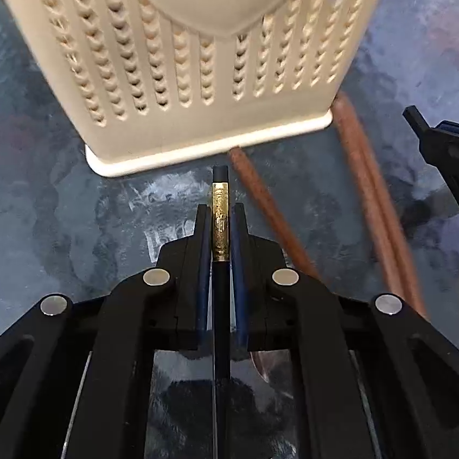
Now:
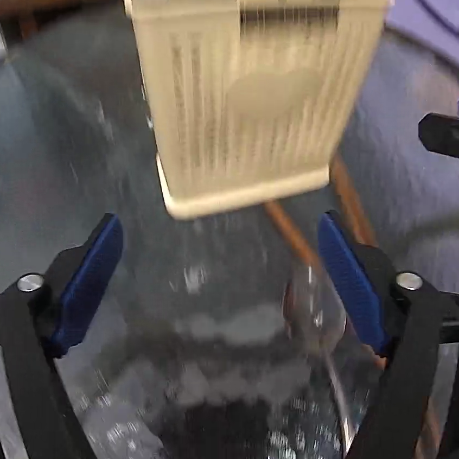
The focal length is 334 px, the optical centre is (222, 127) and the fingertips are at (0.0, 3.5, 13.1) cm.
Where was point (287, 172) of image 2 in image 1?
[267, 119]
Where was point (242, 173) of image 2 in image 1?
[193, 119]
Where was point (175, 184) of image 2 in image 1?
[92, 135]
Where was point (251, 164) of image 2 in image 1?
[205, 109]
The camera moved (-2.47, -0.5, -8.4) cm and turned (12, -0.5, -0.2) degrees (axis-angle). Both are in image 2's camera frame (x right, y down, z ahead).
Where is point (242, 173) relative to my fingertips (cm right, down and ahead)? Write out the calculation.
In image 1: (193, 119)
Lens distortion: small
Corrected for the turn = (193, 119) rotated by (-12, 0.5, 0.2) degrees = (195, 190)
Shift in x = 195 - 242 = -47 px
Pixels from centre = 195 - 222 = -27 px
Depth = (focal length * move right - pixels from centre * move ahead) / shift = (334 * (-2.47) - (-27) * (-8.4)) / (-47) = (-824.98 - 226.8) / (-47) = -1051.78 / (-47) = 22.4 cm
Right of the camera = (x - centre x) * depth / focal length = (242 - 222) * 22.4 / 334 = 1.3 cm
Down from the camera = (y - centre y) * depth / focal length = (173 - 127) * 22.4 / 334 = 3.1 cm
From the fingertips = (right, down, depth) - fingertips = (1.3, 3.1, 22.4) - (0.0, 3.5, 13.1) = (1.3, -0.4, 9.3) cm
Between the fingers? no
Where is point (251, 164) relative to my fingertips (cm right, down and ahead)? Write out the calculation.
In image 1: (205, 109)
Lens distortion: small
Corrected for the turn = (205, 109) rotated by (-12, 0.5, 0.2) degrees = (208, 179)
Shift in x = 208 - 251 = -43 px
Pixels from centre = 208 - 222 = -14 px
Depth = (focal length * move right - pixels from centre * move ahead) / shift = (334 * (-2.47) - (-14) * (-8.4)) / (-43) = (-824.98 - 117.6) / (-43) = -942.58 / (-43) = 21.9 cm
Right of the camera = (x - centre x) * depth / focal length = (251 - 222) * 21.9 / 334 = 1.9 cm
Down from the camera = (y - centre y) * depth / focal length = (164 - 127) * 21.9 / 334 = 2.4 cm
From the fingertips = (right, down, depth) - fingertips = (1.9, 2.4, 21.9) - (0.0, 3.5, 13.1) = (1.9, -1.1, 8.8) cm
Between the fingers? no
